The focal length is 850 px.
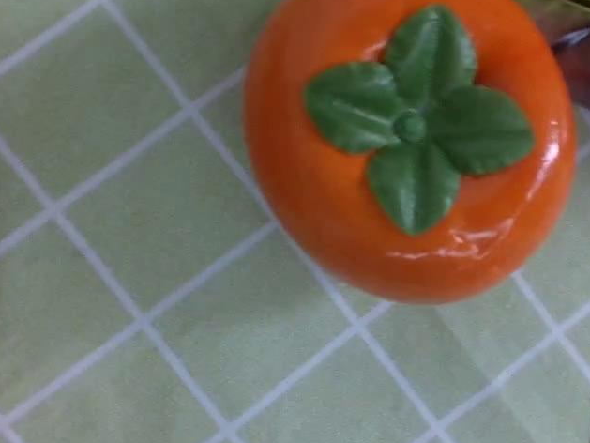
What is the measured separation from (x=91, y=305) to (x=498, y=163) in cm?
12.4

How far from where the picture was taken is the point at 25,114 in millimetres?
246

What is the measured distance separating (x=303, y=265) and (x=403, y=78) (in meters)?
0.08

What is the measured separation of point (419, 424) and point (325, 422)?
2.8 centimetres

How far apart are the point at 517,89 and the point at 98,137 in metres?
0.12

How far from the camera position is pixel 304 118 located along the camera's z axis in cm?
19.1

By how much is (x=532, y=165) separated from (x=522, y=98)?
16 mm

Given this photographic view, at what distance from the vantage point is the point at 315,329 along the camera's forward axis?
0.25 metres

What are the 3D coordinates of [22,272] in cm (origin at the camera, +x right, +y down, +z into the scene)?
(-7.5, 1.4, 24.5)

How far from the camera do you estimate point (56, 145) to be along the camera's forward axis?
0.809 ft

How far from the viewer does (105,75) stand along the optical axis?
249 mm

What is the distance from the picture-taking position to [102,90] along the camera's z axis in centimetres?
24.8

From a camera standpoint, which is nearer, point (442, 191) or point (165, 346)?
point (442, 191)

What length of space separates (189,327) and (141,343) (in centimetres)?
1.4

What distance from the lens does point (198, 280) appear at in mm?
248

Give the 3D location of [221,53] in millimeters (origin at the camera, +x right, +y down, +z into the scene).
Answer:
(-21, -49, 251)

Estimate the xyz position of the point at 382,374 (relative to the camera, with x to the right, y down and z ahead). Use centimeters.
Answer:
(2.6, 4.6, 25.2)

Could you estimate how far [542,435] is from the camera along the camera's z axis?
25.5 centimetres

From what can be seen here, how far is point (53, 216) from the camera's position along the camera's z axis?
24.6cm

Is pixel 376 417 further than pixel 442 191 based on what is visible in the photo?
Yes
